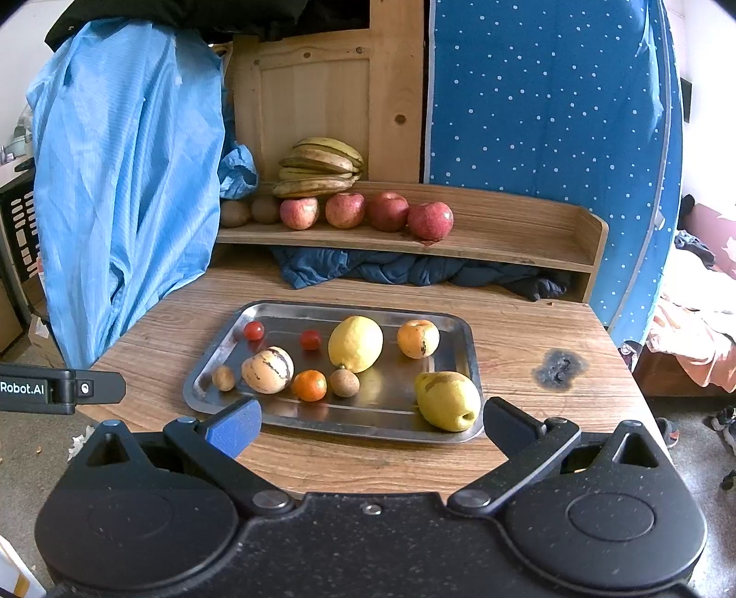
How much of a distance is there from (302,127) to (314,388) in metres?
0.467

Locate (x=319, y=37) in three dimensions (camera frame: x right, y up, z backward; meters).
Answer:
(-0.090, 0.478, -0.440)

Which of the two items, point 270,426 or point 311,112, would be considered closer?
point 270,426

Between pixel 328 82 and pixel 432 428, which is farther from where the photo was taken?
pixel 328 82

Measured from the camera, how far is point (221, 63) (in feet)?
1.551

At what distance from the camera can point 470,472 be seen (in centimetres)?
27.7

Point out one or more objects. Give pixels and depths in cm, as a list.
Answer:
- back shelf [506, 230]: 56.1 cm
- striped melon [267, 369]: 32.8 cm
- small tangerine [309, 386]: 33.5 cm
- yellow pear [447, 401]: 30.7 cm
- lemon [355, 343]: 35.3 cm
- metal tray [230, 336]: 41.5 cm

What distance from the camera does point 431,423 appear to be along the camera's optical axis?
321mm

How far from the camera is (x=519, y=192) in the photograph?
53.6 cm

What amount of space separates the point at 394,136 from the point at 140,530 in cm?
59.8

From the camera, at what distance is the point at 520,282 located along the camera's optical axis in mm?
516

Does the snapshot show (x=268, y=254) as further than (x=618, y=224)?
Yes

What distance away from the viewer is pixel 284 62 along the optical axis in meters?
0.475

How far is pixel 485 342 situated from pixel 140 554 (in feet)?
1.414

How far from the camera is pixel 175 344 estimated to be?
1.371ft

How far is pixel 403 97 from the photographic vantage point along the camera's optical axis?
486mm

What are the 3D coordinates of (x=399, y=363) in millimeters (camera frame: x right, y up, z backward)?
(32, -54, -396)

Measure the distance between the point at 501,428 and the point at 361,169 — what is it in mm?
551
